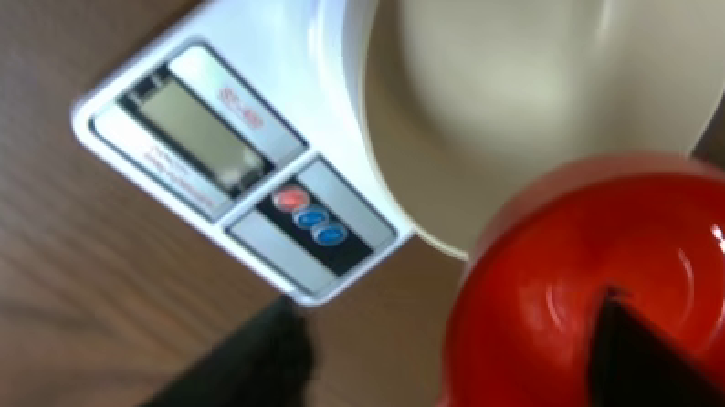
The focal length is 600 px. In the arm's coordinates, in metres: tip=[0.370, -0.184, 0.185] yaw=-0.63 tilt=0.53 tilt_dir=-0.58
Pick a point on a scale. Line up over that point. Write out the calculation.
Scale: pixel (220, 117)
Going straight down, the gripper lands at: (225, 50)
Gap right in the image ~ -0.005 m
Gap up in the image ~ -0.029 m
Image right, in the arm's axes = (cos(yaw), sin(yaw)) = (cos(-0.63), sin(-0.63)) = (0.808, -0.589)
Image up, in the arm's axes = (-sin(yaw), cos(yaw)) = (0.589, 0.808)
Move = gap right * image right + gap up * image up = -0.005 * (0.808, -0.589) + (-0.029) * (0.589, 0.808) = (-0.021, -0.020) m
New position = tip + move = (0.370, -0.184) + (-0.021, -0.020) = (0.349, -0.204) m
Length of the move = sqrt((-0.021)**2 + (-0.020)**2) = 0.029 m
Lined up to begin with (within 0.02 m)? 0.029 >= 0.02, so no
